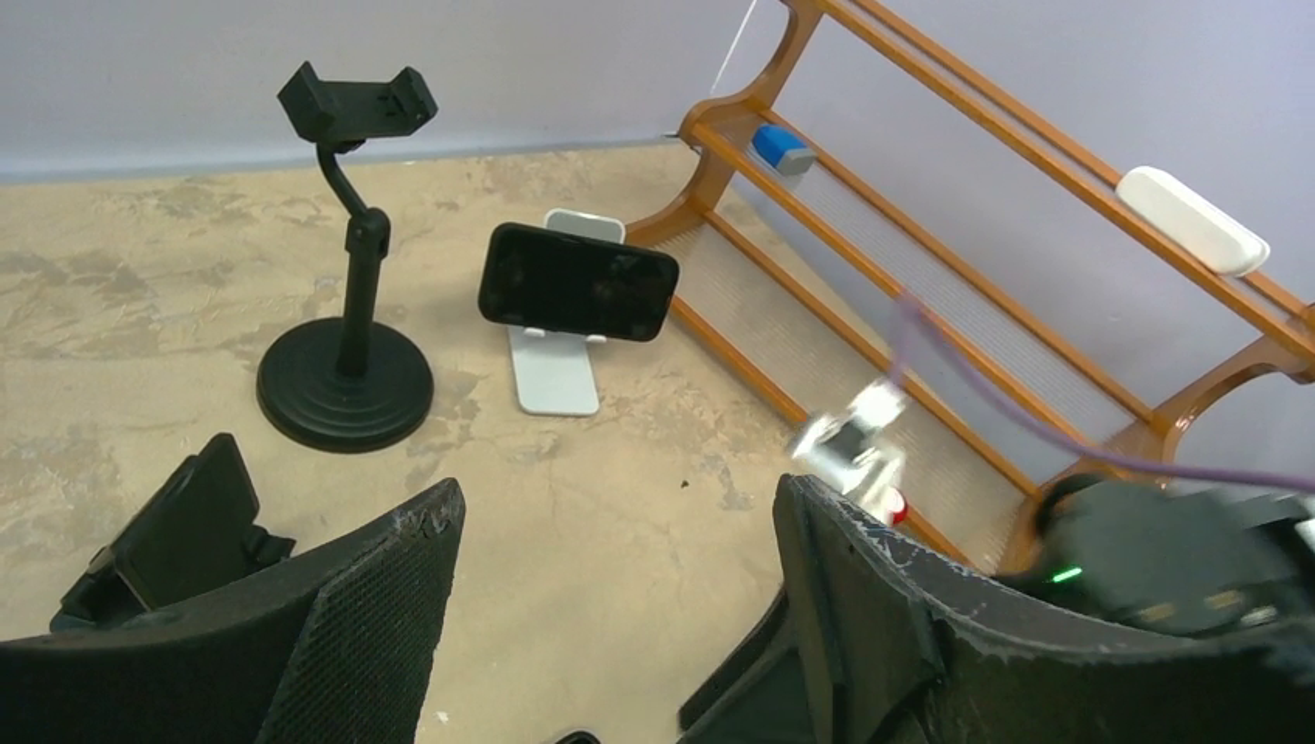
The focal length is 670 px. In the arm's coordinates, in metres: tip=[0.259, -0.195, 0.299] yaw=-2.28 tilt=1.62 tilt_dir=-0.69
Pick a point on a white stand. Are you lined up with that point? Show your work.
White stand: pixel (549, 355)
Spot straight below the gripper: below the picture
Offset right in the picture ≈ 0.011 m
Offset up in the picture ≈ 0.322 m
Picture right, in the arm's axes = (cos(yaw), sin(yaw)) = (cos(-2.28), sin(-2.28)) = (-0.651, -0.759)
Picture up, in the arm's axes = (-sin(yaw), cos(yaw)) = (0.759, -0.651)
Move = offset right × picture right + offset up × picture up = 0.011 × (-0.651, -0.759) + 0.322 × (0.759, -0.651) = (0.237, -0.218) m
Target = tip + move = (0.259, -0.195) + (0.237, -0.218) = (0.496, -0.413) m
Length of the move = √(0.237² + (-0.218)²) = 0.322 m
Lined up (within 0.02 m)? 0.322 ≥ 0.02, so no
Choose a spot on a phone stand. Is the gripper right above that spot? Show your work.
Phone stand: pixel (345, 378)
Spot straight below the gripper: below the picture
Offset right in the picture ≈ -0.123 m
Offset up in the picture ≈ 0.233 m
Picture right, in the arm's axes = (cos(yaw), sin(yaw)) = (cos(-2.28), sin(-2.28)) = (-0.651, -0.759)
Picture up, in the arm's axes = (-sin(yaw), cos(yaw)) = (0.759, -0.651)
Move = offset right × picture right + offset up × picture up = -0.123 × (-0.651, -0.759) + 0.233 × (0.759, -0.651) = (0.257, -0.058) m
Target = tip + move = (0.259, -0.195) + (0.257, -0.058) = (0.516, -0.253) m
Length of the move = √(0.257² + (-0.058)²) = 0.263 m
Lined up (within 0.02 m)? 0.263 ≥ 0.02, so no
